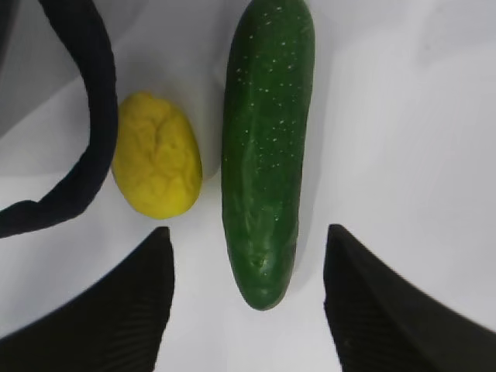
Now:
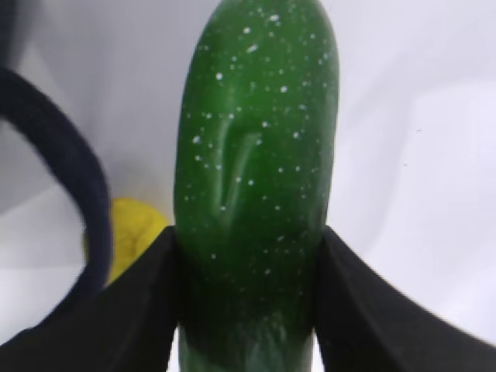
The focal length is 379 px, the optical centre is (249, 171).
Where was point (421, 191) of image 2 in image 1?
[392, 89]
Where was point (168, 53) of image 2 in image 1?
out of view
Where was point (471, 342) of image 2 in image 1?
on the gripper
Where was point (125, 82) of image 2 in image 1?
[140, 21]
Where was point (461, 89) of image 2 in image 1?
out of view
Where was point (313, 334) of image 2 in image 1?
on the gripper
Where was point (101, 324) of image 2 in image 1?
on the gripper
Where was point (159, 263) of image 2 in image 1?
on the gripper
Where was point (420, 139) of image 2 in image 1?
[387, 45]
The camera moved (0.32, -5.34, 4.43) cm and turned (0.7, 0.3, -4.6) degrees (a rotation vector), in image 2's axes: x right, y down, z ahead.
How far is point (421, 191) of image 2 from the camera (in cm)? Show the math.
Same point in image 1: (392, 89)
Lens distortion: small
Without the rotation = (392, 89) rotated by (-0.7, -0.3, 4.6) degrees = (395, 106)
Parallax in y = 106 - 191 = -85 px
Pixels from centre = 106 - 171 = -65 px
Depth = (focal length · move down - pixels from centre · move ahead) / parallax = (379 · (-5.34) - (-65) · 4.43) / (-85) = (-2023.86 - (-287.95)) / (-85) = -1735.91 / (-85) = 20.4 cm
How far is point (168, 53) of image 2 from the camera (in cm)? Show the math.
Same point in image 1: out of view, so can't triangulate
Depth ≈ 20.8 cm
